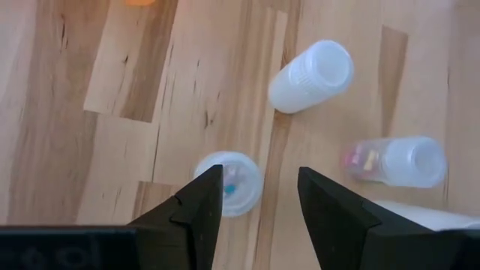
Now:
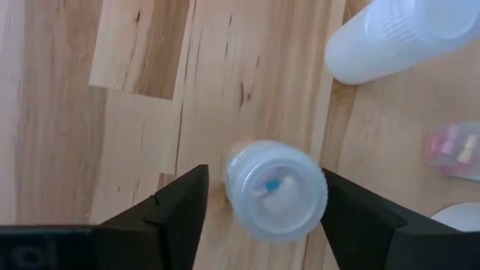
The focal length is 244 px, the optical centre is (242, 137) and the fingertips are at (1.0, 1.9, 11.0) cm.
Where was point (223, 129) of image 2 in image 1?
[192, 146]
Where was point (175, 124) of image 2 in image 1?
[152, 142]
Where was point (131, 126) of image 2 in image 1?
[117, 143]
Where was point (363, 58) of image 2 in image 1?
[290, 95]
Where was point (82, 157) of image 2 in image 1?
[72, 169]
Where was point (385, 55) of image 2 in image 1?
[302, 94]
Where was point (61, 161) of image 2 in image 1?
[53, 172]
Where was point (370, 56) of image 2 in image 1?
[294, 94]
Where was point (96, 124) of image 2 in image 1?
[87, 141]
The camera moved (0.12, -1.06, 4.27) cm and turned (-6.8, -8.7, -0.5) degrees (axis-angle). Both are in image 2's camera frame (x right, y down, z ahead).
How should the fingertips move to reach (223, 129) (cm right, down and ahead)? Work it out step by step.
Match in image 1: (192, 146)
Lens distortion: small
Corrected for the turn = (192, 146) rotated by (6.8, 8.7, 0.5) degrees = (230, 117)
Disparity in y = 117 - 129 = -12 px
Pixels from centre = 117 - 137 = -20 px
Depth = (focal length * move down - pixels from centre * move ahead) / disparity = (244 * (-1.06) - (-20) * 4.27) / (-12) = (-258.64 - (-85.4)) / (-12) = -173.24 / (-12) = 14.4 cm
Right of the camera = (x - centre x) * depth / focal length = (223 - 242) * 14.4 / 244 = -1.1 cm
Down from the camera = (y - centre y) * depth / focal length = (129 - 137) * 14.4 / 244 = -0.5 cm
Offset = (right, down, depth) - fingertips = (-1.1, -0.5, 14.4) - (1.0, 1.9, 11.0) = (-2.1, -2.4, 3.4) cm
Would the fingertips close on that exact spot? no
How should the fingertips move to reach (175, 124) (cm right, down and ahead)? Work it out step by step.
Match in image 1: (152, 142)
Lens distortion: small
Corrected for the turn = (152, 142) rotated by (6.8, 8.7, 0.5) degrees = (192, 113)
Disparity in x = 192 - 175 = 17 px
Pixels from centre = 192 - 242 = -50 px
Depth = (focal length * move right - pixels from centre * move ahead) / disparity = (244 * 0.12 - (-50) * 4.27) / 17 = (29.28 - (-213.5)) / 17 = 242.78 / 17 = 14.3 cm
Right of the camera = (x - centre x) * depth / focal length = (175 - 242) * 14.3 / 244 = -3.9 cm
Down from the camera = (y - centre y) * depth / focal length = (124 - 137) * 14.3 / 244 = -0.8 cm
Offset = (right, down, depth) - fingertips = (-3.9, -0.8, 14.3) - (1.0, 1.9, 11.0) = (-4.9, -2.7, 3.3) cm
Would the fingertips close on that exact spot? no
